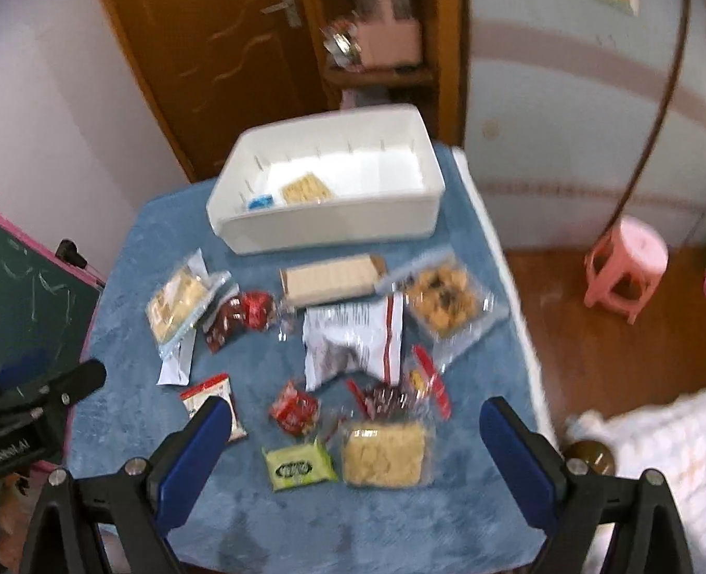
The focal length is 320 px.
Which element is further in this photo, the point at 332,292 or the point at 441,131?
the point at 441,131

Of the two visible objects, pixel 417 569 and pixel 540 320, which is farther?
pixel 540 320

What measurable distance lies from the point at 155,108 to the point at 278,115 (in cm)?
65.2

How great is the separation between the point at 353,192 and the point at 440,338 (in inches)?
11.50

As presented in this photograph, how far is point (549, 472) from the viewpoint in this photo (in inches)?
2.39

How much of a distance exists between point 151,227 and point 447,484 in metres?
0.664

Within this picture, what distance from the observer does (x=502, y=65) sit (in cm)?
59.2

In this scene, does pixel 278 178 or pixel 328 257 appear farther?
pixel 278 178

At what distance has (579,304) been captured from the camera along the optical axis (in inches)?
40.91

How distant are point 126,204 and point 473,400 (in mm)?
1454

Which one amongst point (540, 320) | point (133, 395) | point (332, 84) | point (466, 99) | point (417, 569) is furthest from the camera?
point (540, 320)

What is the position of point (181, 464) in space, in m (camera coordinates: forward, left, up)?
(0.069, 0.048, -0.048)

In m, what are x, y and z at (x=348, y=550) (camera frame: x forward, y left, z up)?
(0.228, 0.005, -0.252)

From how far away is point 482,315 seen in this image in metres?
0.317

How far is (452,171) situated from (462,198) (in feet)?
0.236

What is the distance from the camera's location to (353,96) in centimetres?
109.9

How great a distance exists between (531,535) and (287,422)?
278mm

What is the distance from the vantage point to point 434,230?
42.8cm

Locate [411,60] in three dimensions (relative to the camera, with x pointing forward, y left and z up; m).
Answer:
(0.733, -0.164, 0.655)

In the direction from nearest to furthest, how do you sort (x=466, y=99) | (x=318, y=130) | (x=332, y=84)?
(x=318, y=130)
(x=466, y=99)
(x=332, y=84)

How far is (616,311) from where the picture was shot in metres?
0.987

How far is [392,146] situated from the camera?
0.546m

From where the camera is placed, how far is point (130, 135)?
3.514ft
